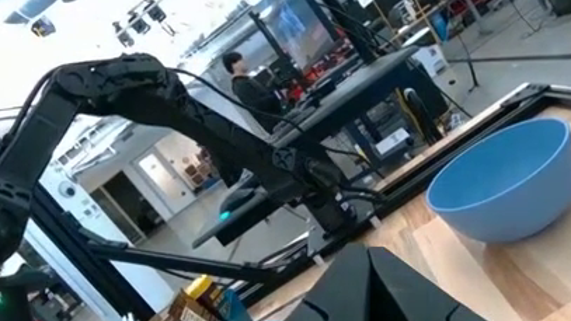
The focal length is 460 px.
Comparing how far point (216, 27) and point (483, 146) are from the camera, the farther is point (216, 27).
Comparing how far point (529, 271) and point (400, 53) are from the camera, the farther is point (400, 53).
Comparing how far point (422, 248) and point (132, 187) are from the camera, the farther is point (132, 187).
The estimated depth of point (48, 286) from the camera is 42.6 cm.
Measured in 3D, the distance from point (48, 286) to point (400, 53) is 101.3 cm.
